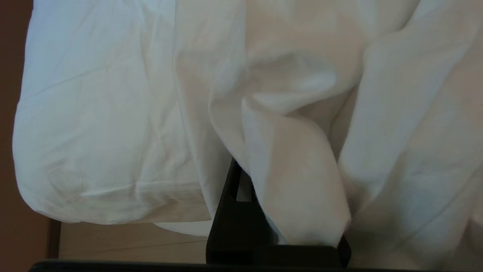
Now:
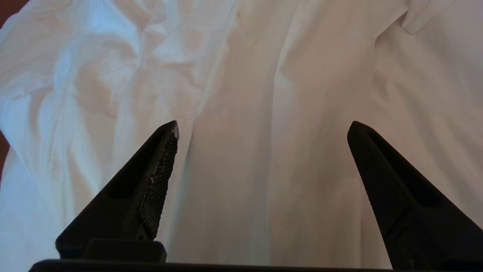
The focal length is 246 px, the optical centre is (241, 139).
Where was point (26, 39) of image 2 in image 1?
out of view
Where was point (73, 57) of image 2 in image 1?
out of view
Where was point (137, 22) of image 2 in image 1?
out of view
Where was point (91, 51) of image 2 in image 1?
out of view
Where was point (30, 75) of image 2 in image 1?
out of view
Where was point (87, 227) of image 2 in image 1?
on the gripper
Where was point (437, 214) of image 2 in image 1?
on the gripper
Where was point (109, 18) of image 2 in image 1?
out of view
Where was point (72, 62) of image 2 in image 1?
out of view
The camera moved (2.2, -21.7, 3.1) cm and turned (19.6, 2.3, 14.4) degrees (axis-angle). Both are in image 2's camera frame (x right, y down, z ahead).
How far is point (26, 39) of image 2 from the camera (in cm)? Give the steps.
Match in image 1: out of view, so can't triangulate
Depth ≈ 51.4 cm
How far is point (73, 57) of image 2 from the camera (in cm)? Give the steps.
Match in image 1: out of view, so can't triangulate
Depth ≈ 39.7 cm
